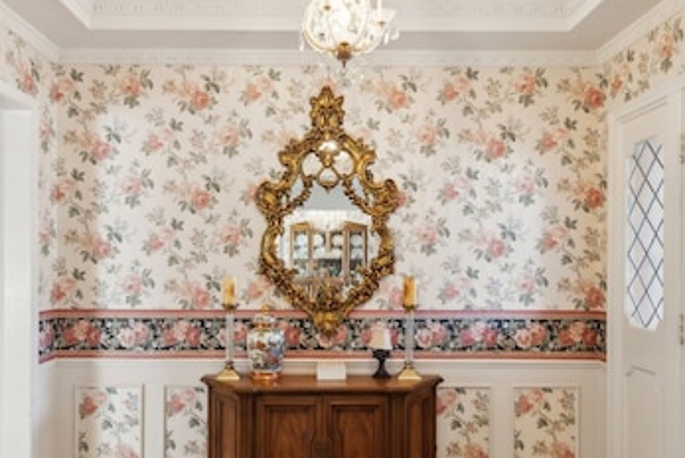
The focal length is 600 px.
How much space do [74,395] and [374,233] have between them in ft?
6.34

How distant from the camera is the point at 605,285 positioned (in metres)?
3.41

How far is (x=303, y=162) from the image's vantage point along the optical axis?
11.1 feet

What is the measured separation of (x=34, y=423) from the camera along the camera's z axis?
298cm

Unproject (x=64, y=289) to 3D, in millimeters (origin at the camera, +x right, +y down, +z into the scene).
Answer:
(-1580, 345, 3293)

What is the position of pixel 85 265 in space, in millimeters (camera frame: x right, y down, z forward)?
(-1457, 211, 3306)

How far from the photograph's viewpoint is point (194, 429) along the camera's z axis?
329cm

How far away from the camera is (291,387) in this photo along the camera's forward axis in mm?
2895

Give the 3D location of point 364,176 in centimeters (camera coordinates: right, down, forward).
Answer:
(11, -28, 336)

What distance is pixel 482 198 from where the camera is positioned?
134 inches

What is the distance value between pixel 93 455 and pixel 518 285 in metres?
2.59

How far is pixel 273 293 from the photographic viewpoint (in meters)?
3.34

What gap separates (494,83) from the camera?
3.45m

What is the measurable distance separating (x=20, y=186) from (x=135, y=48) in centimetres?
99

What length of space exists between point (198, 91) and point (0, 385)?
1.90 metres

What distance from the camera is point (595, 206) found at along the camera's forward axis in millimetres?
3441

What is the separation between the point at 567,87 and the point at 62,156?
288cm

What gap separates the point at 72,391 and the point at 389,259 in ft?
6.39
